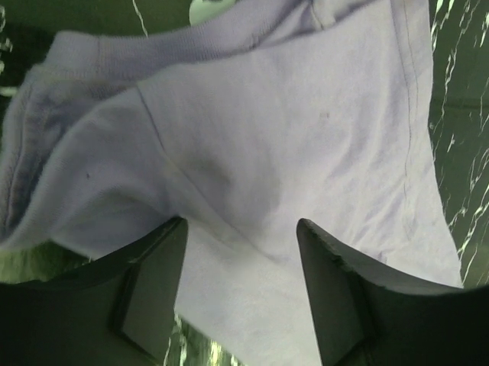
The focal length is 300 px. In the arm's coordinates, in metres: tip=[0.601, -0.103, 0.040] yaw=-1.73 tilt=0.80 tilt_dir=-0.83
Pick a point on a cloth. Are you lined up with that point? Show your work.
Cloth: at (245, 130)
Spot straight below the gripper: (222, 211)
Offset right in the image: about 0.013 m
Offset up in the image: about 0.045 m
Image right, in the arm's axes = (cos(yaw), sin(yaw)) = (cos(-1.73), sin(-1.73)) = (-0.159, -0.987)
Image up, in the arm's axes = (-sin(yaw), cos(yaw)) = (0.987, -0.159)
Move = offset right * image right + offset up * image up = 0.013 * (-0.159, -0.987) + 0.045 * (0.987, -0.159) = (0.042, -0.020) m
Goal = tip + move = (0.601, -0.103) + (0.042, -0.020) = (0.643, -0.123) m
Distance to move = sqrt(0.042^2 + (-0.020)^2) = 0.047 m
Lined up (within 0.02 m)? 0.047 >= 0.02, so no
